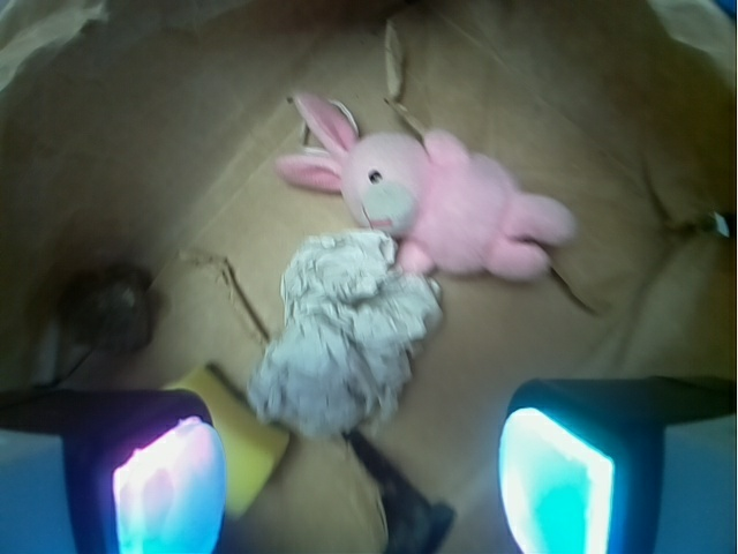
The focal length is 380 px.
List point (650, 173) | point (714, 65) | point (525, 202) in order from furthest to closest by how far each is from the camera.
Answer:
point (650, 173)
point (525, 202)
point (714, 65)

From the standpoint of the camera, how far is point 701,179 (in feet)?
0.402

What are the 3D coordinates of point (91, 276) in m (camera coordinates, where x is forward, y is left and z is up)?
(0.152, 0.107, 0.003)

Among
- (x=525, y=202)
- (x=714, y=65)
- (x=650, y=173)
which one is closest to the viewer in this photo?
(x=714, y=65)

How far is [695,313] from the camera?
12.8 cm

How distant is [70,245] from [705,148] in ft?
0.765

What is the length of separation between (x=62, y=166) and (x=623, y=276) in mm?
212

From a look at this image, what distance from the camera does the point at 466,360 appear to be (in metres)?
0.152

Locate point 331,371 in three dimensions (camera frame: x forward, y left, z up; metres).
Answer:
(0.122, 0.006, -0.028)

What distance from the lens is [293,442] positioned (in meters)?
0.154

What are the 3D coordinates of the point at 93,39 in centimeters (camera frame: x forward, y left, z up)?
(9.8, 7.2, 6.8)

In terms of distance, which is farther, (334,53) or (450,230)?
(334,53)

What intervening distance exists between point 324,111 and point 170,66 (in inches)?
2.37

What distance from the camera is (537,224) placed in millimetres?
119

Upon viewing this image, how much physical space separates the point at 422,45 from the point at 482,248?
9.4 centimetres

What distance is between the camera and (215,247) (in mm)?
165

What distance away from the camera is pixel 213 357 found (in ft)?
0.532

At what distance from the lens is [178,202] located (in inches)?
6.45

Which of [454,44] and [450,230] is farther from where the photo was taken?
[454,44]

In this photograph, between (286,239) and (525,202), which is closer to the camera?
(525,202)

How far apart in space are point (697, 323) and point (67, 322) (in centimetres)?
24.1

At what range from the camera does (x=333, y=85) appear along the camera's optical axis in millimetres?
163

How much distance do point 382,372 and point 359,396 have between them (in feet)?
0.037
